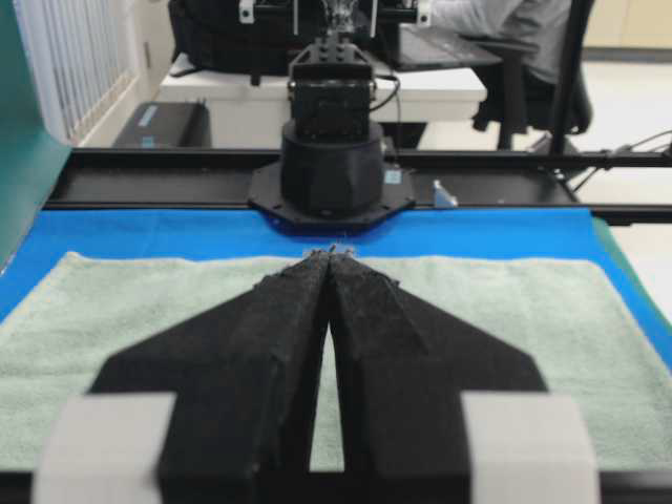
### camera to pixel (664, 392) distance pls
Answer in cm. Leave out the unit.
8.9

